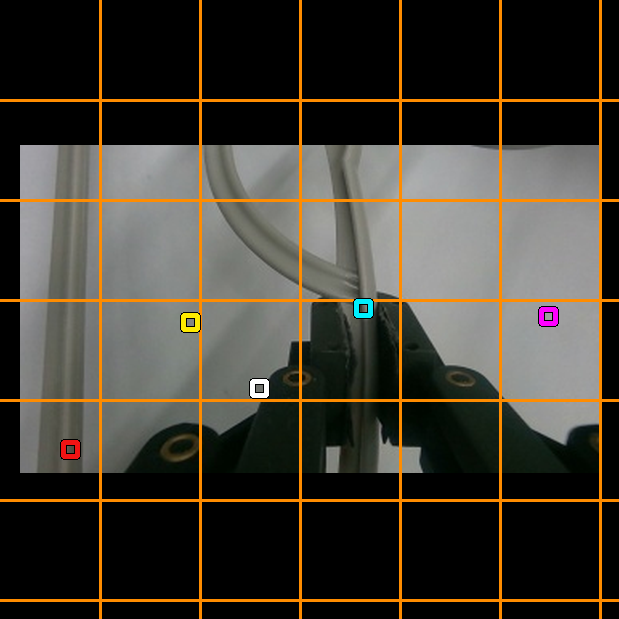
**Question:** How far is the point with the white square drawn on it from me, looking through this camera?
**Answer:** Around 0.146 meters.

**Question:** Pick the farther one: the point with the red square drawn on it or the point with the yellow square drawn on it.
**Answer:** It's the point with the yellow square drawn on it.

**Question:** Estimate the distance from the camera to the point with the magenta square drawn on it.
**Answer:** The camera is 0.188 meters from the point with the magenta square drawn on it.

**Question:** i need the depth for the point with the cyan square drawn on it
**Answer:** I'd estimate 0.095 meters.

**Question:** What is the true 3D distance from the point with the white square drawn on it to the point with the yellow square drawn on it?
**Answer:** 0.040 meters or so.

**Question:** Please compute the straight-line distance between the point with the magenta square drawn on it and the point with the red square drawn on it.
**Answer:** Around 0.224 meters, point to point.

